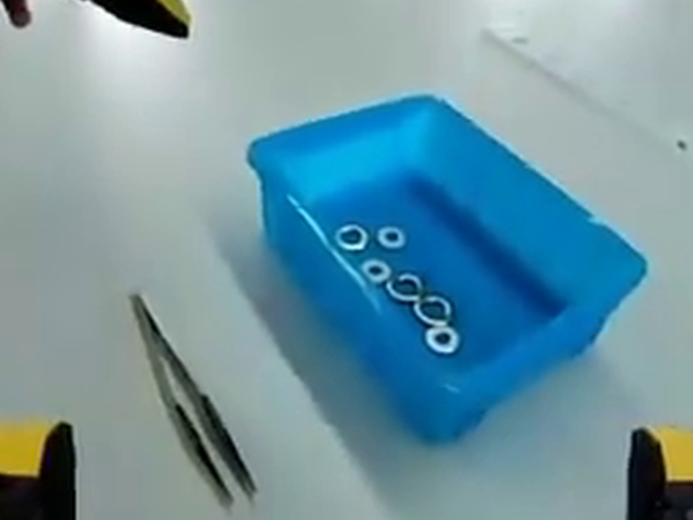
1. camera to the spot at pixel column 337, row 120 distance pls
29.9 cm.
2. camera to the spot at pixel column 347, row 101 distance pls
41.5 cm.
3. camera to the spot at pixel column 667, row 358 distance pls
25.9 cm.
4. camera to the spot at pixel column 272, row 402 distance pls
23.8 cm.
